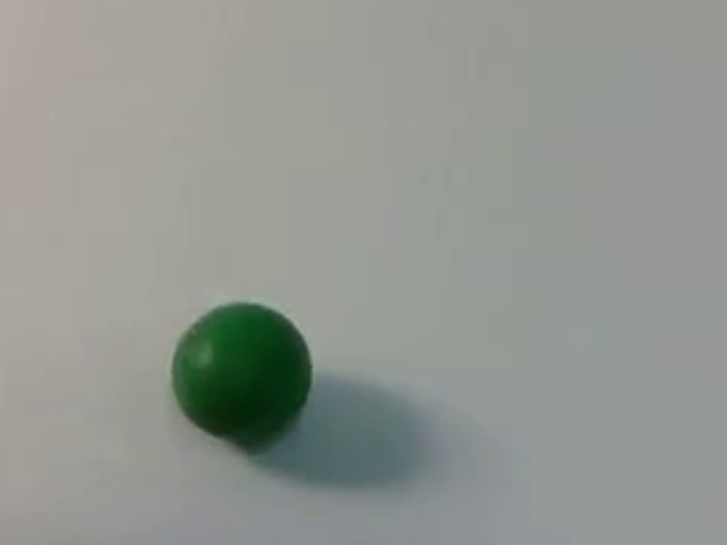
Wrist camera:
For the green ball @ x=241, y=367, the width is 4.3 cm.
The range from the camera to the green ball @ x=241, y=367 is 46.7 cm.
